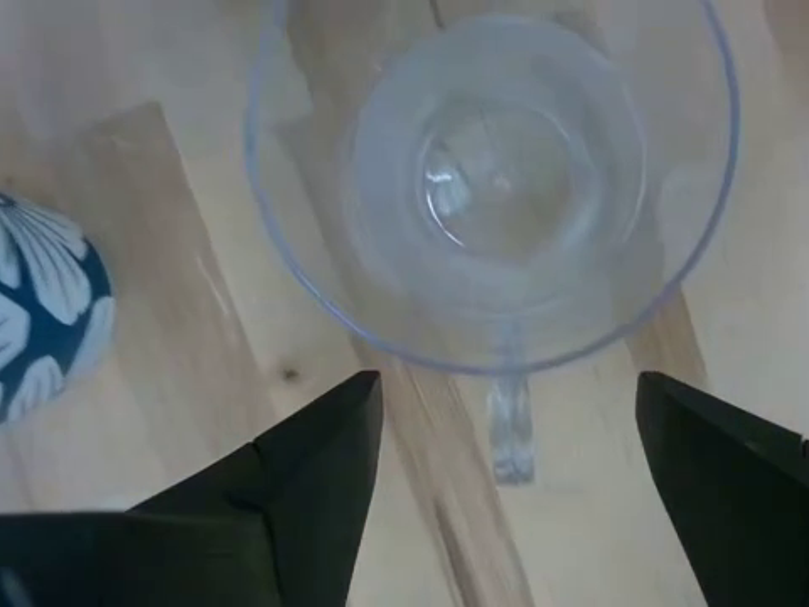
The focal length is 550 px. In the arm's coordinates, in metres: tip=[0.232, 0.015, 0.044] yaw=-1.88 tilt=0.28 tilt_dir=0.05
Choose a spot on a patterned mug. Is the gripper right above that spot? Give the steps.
Patterned mug: pixel (24, 287)
Spot straight below the gripper: (527, 344)
Error right in the picture ~ -0.123 m
Error up in the picture ~ 0.020 m
Picture right, in the arm's axes = (cos(yaw), sin(yaw)) = (cos(-1.88), sin(-1.88)) = (-0.304, -0.953)
Picture up, in the arm's axes = (-sin(yaw), cos(yaw)) = (0.953, -0.304)
Move = error right * picture right + error up * picture up = -0.123 * (-0.304, -0.953) + 0.020 * (0.953, -0.304) = (0.056, 0.111) m
New position = tip + move = (0.232, 0.015) + (0.056, 0.111) = (0.288, 0.126) m
Distance to move = sqrt(0.056**2 + 0.111**2) = 0.124 m
Lined up (within 0.02 m)? 0.124 >= 0.02, so no
